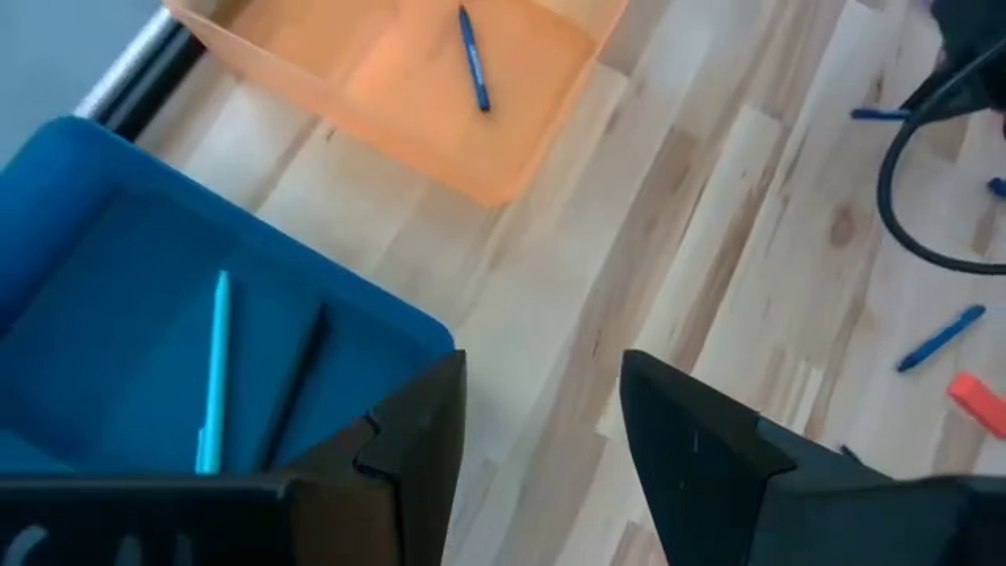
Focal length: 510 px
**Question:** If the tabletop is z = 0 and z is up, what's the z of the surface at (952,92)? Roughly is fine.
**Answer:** 3 in

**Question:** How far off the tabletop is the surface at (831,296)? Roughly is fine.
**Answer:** 0 in

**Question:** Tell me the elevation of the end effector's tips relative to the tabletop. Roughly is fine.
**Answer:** 9 in

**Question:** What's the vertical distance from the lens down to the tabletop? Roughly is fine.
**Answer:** 13 in

